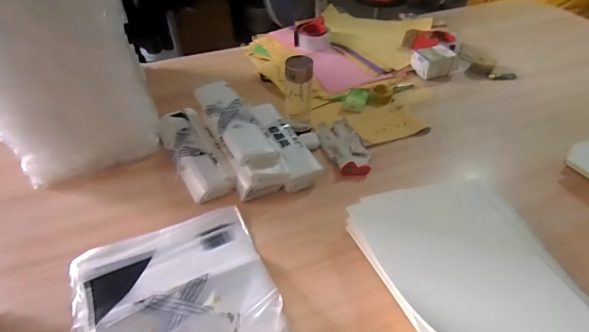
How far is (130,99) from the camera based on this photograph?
811 millimetres

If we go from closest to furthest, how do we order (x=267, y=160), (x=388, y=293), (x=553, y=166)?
(x=388, y=293)
(x=267, y=160)
(x=553, y=166)

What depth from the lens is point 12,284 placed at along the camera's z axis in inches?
27.05

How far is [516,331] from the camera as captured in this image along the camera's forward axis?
0.57 m

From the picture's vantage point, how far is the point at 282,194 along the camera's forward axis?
0.81m

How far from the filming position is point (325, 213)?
0.77 metres

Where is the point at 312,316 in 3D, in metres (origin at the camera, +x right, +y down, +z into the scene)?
(0.030, 0.243, 0.607)

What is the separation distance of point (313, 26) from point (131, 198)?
2.507ft

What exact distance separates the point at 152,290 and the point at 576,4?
2415mm

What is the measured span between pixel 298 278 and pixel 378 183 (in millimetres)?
280

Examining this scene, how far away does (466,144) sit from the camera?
929 millimetres

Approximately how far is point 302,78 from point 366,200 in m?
0.32

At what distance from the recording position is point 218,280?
2.060 ft

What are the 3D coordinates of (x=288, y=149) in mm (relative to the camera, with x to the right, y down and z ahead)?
(-14, -38, 866)

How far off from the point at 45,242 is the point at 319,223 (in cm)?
56.2

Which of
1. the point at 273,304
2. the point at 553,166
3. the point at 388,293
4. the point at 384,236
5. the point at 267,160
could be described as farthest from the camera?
the point at 553,166

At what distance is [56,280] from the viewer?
72.3 centimetres

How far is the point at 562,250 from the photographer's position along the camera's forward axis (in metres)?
0.73

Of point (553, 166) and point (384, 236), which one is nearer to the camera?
point (384, 236)

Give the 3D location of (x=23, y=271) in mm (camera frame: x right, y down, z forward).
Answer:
(-516, 202, 718)

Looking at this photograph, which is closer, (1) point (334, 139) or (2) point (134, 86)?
(2) point (134, 86)

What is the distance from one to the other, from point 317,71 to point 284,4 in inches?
19.97

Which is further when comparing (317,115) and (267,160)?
(317,115)
